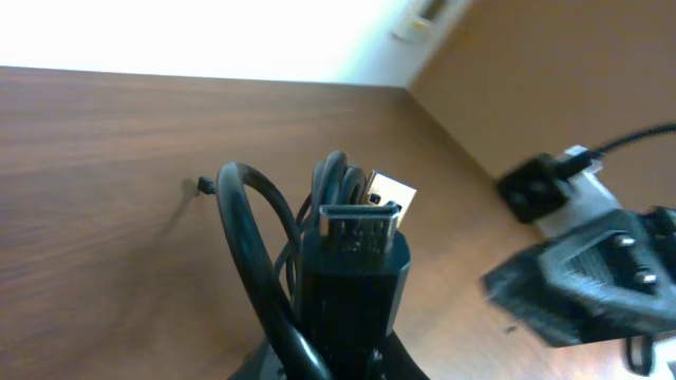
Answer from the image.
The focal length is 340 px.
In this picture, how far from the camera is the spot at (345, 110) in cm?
roughly 70.1 cm
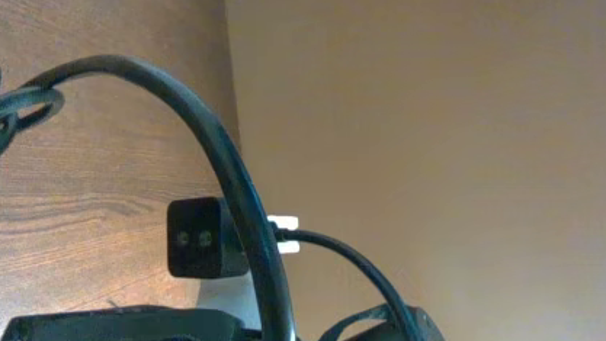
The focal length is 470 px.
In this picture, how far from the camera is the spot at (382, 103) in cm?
roughly 87.4 cm
